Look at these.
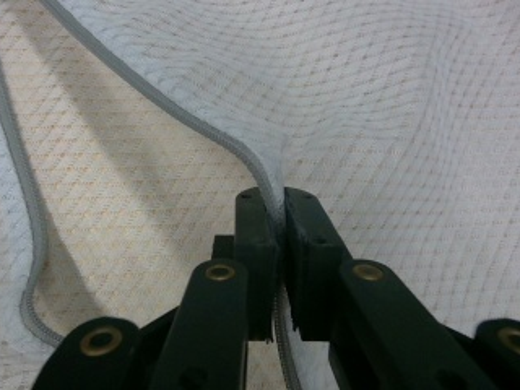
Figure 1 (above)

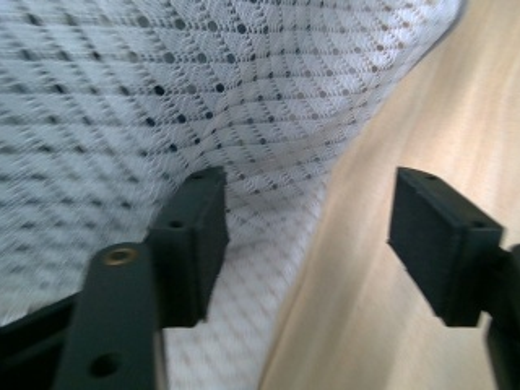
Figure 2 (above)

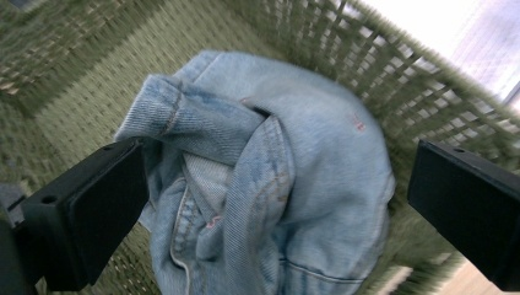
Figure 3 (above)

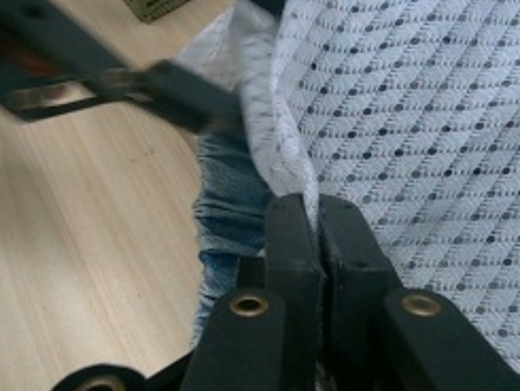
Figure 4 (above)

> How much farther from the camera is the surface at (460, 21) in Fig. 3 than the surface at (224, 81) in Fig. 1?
11.2 centimeters.
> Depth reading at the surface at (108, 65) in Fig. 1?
Approx. 14.6 centimeters.
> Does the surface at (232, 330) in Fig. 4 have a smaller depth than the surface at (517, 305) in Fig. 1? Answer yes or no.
Yes.
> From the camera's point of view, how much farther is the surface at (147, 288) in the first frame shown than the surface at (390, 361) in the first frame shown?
Approx. 8.4 centimeters.
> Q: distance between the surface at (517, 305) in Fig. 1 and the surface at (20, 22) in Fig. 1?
Approx. 25.2 centimeters.
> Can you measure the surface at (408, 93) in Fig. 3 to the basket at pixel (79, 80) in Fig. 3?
Approx. 30.9 centimeters.
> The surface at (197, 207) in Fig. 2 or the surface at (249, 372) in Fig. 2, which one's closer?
The surface at (197, 207) in Fig. 2.
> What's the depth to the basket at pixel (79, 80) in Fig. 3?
Approx. 27.7 centimeters.
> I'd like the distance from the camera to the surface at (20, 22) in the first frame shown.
Approx. 15.4 centimeters.
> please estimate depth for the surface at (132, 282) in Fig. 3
Approx. 21.5 centimeters.
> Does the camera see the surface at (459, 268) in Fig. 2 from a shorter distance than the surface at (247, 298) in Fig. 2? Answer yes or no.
Yes.
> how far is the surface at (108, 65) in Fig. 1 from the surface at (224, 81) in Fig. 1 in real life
Approx. 5.0 centimeters.
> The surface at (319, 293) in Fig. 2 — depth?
Approx. 12.9 centimeters.
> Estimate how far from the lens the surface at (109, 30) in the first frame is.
Approx. 15.0 centimeters.
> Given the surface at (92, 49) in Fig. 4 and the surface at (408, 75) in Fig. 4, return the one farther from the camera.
The surface at (408, 75) in Fig. 4.
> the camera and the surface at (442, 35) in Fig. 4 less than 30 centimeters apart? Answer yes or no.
Yes.
